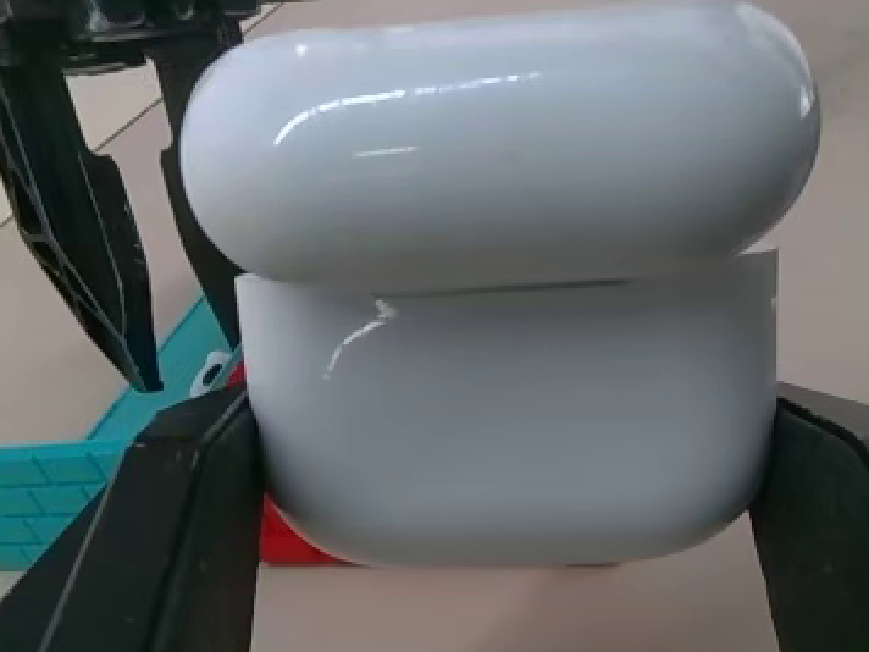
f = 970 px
- What's the minimum gripper opening that fits around the glossy white case at (504,277)? Answer in cm.
- approximately 4.7cm
- Range to the glossy white case at (504,277)? Answer in cm.
- approximately 7.7cm
